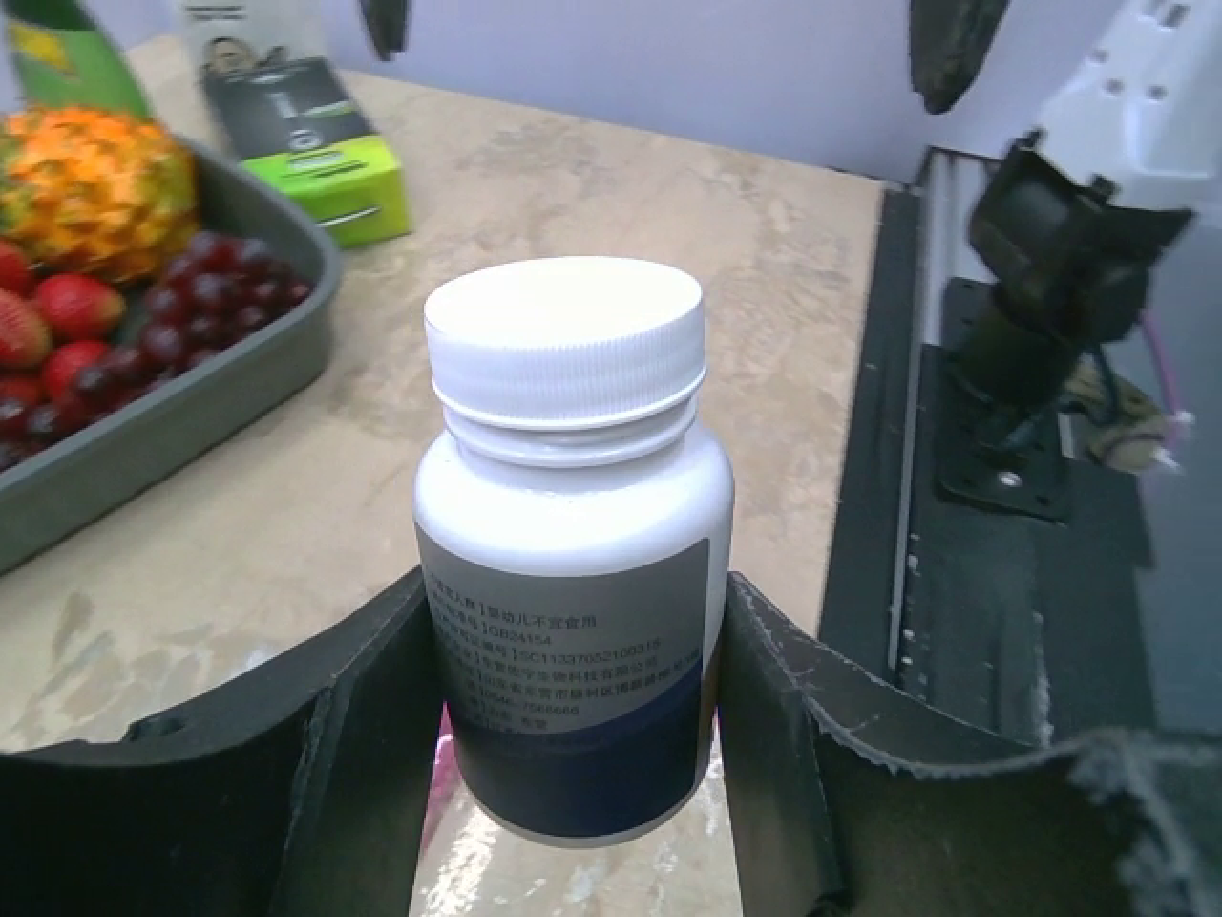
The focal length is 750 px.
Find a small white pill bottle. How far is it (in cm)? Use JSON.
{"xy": [575, 486], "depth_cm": 9.9}
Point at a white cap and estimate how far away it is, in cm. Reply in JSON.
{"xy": [548, 342], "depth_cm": 8.9}
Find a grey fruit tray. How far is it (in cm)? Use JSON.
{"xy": [90, 472], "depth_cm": 33.9}
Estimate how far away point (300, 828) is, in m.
0.075
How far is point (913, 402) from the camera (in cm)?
45.7
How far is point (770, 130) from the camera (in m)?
0.664
